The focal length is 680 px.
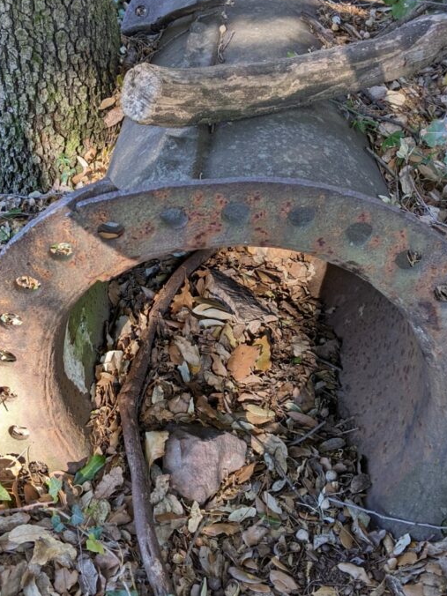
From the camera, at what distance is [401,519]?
240 centimetres

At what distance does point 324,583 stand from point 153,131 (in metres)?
1.62

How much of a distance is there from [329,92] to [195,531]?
159 centimetres

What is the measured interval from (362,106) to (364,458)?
1.45 metres

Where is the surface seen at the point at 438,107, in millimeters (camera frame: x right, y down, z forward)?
(969, -859, 3056)

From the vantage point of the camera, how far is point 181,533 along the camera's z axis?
238 cm

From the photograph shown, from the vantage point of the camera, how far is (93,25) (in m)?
2.89

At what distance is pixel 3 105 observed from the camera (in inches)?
114

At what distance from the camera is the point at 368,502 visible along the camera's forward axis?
2.55 meters

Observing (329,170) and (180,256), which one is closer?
(329,170)

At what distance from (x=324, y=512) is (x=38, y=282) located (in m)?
1.34

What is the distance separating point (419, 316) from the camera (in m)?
2.02

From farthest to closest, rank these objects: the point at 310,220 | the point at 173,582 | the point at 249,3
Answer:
the point at 249,3
the point at 173,582
the point at 310,220

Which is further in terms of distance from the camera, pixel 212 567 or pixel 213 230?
pixel 212 567

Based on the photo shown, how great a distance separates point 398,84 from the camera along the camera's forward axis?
3100 millimetres

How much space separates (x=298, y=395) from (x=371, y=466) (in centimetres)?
46

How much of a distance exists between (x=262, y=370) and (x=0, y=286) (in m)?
1.31

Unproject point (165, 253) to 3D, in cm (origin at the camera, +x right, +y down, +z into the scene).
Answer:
(-17, -13, 195)

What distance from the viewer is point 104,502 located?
2.36 m

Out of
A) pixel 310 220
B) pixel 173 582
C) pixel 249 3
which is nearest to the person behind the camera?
pixel 310 220

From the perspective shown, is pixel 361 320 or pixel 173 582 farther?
pixel 361 320

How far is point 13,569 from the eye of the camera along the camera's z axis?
213cm

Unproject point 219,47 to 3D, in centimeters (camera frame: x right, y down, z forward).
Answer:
(-1, -92, 251)
